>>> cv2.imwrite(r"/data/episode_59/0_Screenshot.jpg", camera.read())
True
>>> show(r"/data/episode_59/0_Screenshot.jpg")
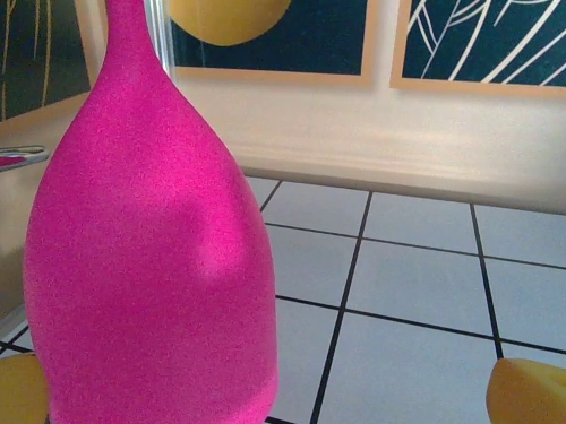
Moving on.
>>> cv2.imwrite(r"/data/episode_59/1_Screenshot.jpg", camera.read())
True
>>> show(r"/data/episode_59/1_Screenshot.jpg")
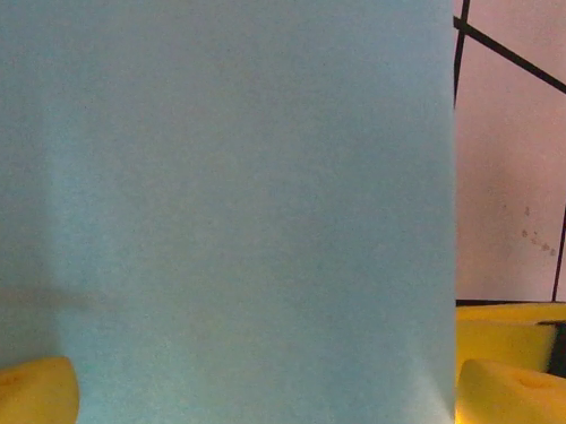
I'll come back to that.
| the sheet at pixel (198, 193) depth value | 103 millimeters. |
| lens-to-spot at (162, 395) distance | 98 millimeters. |
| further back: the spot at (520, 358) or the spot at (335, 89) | The spot at (335, 89). |
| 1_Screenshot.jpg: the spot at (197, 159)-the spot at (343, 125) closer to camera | The spot at (197, 159). |
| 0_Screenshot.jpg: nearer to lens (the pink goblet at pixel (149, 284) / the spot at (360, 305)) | The pink goblet at pixel (149, 284). |
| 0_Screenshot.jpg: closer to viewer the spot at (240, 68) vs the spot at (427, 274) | The spot at (427, 274). |
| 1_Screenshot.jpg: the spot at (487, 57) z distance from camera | 173 millimeters. |
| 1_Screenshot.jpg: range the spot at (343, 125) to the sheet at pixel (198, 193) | 48 millimeters. |
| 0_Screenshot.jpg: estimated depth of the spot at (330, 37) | 462 millimeters. |
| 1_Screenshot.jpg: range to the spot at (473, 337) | 114 millimeters. |
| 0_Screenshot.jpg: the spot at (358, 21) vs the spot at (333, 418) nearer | The spot at (333, 418). |
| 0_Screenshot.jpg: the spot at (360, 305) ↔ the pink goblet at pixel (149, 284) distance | 231 millimeters. |
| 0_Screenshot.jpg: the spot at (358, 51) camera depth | 460 millimeters. |
